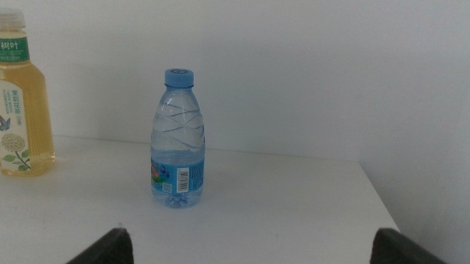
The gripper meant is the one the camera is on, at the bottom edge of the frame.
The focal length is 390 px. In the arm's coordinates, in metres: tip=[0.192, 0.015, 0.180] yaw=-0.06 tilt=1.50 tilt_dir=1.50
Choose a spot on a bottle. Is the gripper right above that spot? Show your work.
Bottle: at (13, 81)
Going straight down, the gripper lands: below the picture
Error right in the picture ≈ -0.259 m
Error up in the picture ≈ 0.360 m
Picture right, in the arm's axes = (cos(yaw), sin(yaw)) = (cos(-0.06), sin(-0.06)) = (0.998, -0.060)
Picture up, in the arm's axes = (-sin(yaw), cos(yaw)) = (0.060, 0.998)
Move = error right × picture right + error up × picture up = -0.259 × (0.998, -0.060) + 0.360 × (0.060, 0.998) = (-0.237, 0.375) m
Goal = tip + move = (0.192, 0.015) + (-0.237, 0.375) = (-0.045, 0.390) m
Length of the move = √((-0.237)² + 0.375²) = 0.444 m
Lined up (within 0.02 m)? 0.444 ≥ 0.02, so no
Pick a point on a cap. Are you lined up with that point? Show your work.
Cap: at (178, 76)
Going straight down, the gripper lands: below the picture
Error right in the picture ≈ -0.062 m
Error up in the picture ≈ 0.325 m
Picture right, in the arm's axes = (cos(yaw), sin(yaw)) = (cos(-0.06), sin(-0.06)) = (0.998, -0.060)
Picture up, in the arm's axes = (-sin(yaw), cos(yaw)) = (0.060, 0.998)
Move = error right × picture right + error up × picture up = -0.062 × (0.998, -0.060) + 0.325 × (0.060, 0.998) = (-0.042, 0.328) m
Goal = tip + move = (0.192, 0.015) + (-0.042, 0.328) = (0.150, 0.343) m
Length of the move = √((-0.042)² + 0.328²) = 0.331 m
Lined up (within 0.02 m)? 0.331 ≥ 0.02, so no
